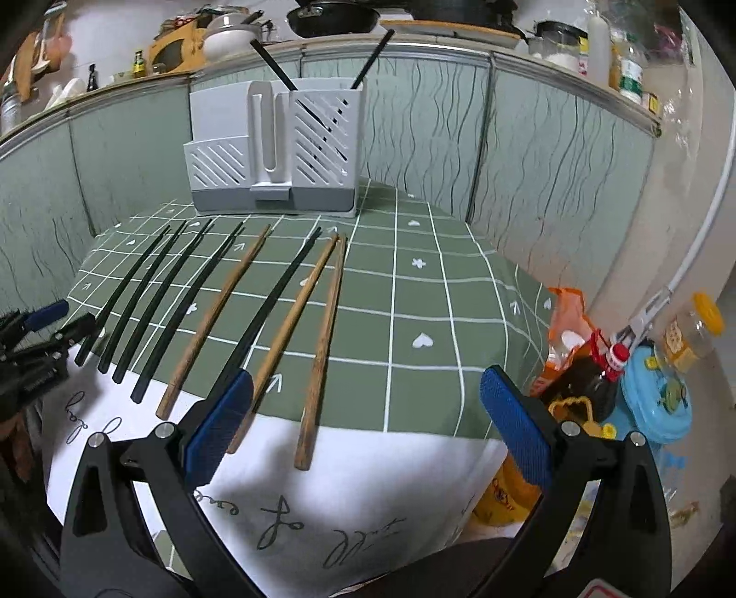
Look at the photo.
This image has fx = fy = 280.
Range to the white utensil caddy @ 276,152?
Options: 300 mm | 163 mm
300 mm

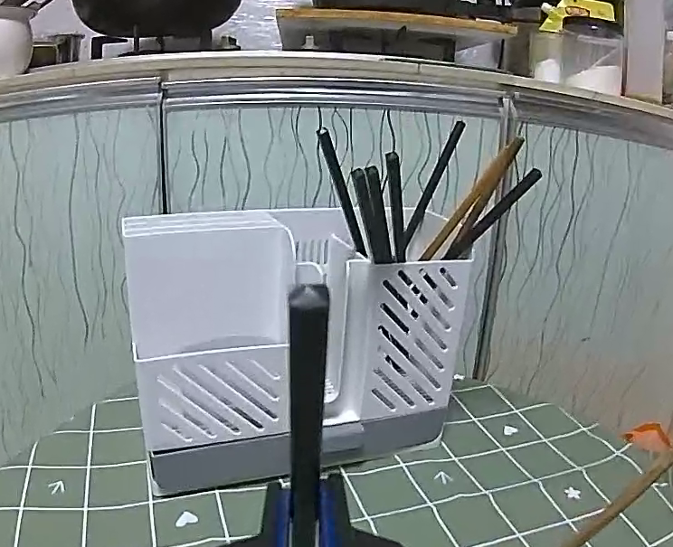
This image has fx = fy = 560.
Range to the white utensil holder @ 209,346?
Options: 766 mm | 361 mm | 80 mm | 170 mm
361 mm

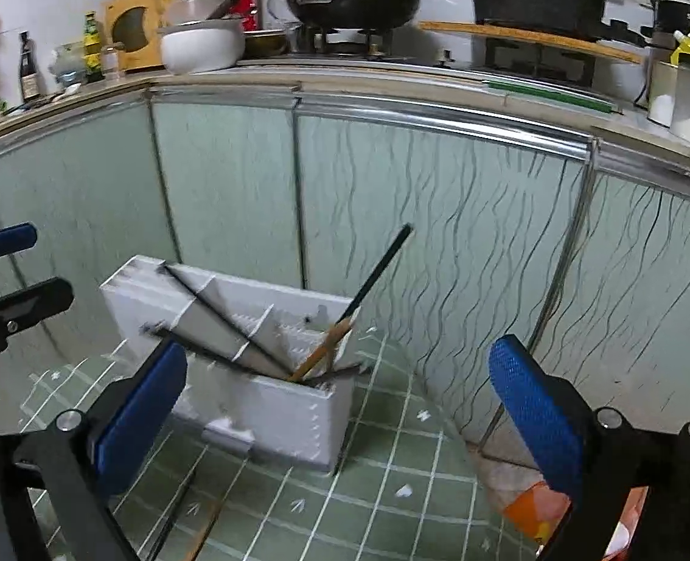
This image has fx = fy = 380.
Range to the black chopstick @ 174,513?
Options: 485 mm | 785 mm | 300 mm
300 mm

